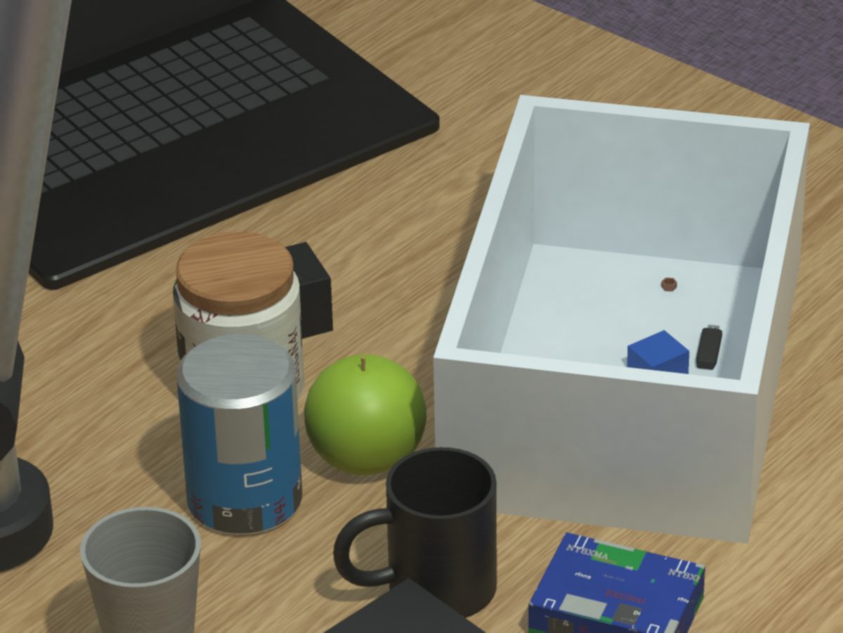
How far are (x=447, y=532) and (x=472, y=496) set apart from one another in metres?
0.062

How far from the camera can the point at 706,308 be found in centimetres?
212.5

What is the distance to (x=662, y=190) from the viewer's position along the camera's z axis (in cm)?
213.9

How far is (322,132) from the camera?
90.19 inches

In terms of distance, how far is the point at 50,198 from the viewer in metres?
2.229

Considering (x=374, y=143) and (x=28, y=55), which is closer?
(x=28, y=55)

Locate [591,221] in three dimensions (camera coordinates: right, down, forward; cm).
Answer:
(12.0, -6.7, 216.6)

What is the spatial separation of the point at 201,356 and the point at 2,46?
11.32 inches

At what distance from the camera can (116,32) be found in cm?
238.2

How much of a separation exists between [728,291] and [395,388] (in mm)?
300

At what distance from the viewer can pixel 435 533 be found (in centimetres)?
183.9

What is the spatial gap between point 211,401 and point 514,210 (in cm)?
30.1

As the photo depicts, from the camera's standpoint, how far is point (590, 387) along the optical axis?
1.885 m

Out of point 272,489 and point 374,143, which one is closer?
point 272,489

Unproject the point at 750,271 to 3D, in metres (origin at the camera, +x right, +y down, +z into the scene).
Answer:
(0.231, -0.032, 2.158)

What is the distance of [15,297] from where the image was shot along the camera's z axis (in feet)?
5.986

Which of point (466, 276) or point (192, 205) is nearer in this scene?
point (466, 276)
